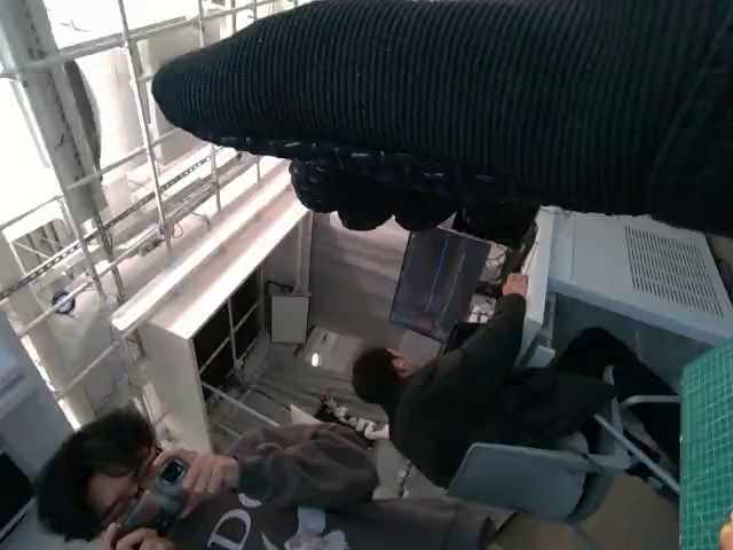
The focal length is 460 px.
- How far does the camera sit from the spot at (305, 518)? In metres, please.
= 0.726
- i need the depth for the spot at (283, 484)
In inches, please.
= 28.2
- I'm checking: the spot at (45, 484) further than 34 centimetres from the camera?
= Yes.
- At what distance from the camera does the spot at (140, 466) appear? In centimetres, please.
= 72.8
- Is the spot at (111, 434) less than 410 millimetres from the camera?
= No.
